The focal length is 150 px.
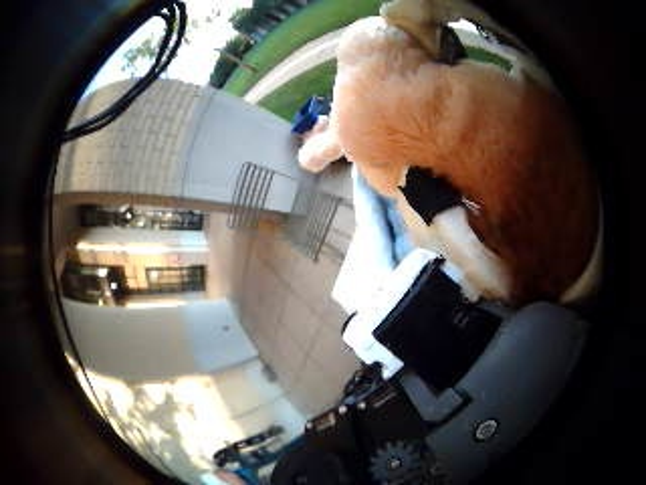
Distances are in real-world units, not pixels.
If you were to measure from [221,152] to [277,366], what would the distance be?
3.042 m

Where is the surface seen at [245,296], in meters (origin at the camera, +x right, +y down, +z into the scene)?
(-1.531, 1.162, 2.782)

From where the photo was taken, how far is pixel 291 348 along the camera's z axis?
1.822m

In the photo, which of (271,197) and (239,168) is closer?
(239,168)

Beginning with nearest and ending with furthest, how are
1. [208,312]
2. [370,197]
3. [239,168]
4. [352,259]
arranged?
[370,197]
[352,259]
[239,168]
[208,312]

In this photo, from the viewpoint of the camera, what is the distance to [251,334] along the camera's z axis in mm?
2665

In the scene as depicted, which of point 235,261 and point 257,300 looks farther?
point 235,261

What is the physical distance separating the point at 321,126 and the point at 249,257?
2437 millimetres

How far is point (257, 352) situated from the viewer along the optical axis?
2.552m

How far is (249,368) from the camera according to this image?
219.4 cm

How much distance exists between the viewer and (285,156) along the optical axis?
4.009ft

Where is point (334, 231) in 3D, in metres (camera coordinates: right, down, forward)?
(0.116, -0.063, 1.448)

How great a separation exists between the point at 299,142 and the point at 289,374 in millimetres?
3083

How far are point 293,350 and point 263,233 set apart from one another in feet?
5.840

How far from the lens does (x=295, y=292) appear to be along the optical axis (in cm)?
178.2

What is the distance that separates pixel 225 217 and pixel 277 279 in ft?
9.563

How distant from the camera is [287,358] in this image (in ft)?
6.172

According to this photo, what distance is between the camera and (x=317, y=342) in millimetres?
1524

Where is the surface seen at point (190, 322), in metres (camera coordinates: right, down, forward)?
(-2.951, 1.900, 2.488)

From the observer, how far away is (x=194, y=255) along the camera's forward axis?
417.5 centimetres

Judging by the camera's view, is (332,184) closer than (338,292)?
No

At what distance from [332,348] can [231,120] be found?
222.9cm

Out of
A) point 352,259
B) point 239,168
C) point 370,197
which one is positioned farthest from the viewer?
point 239,168
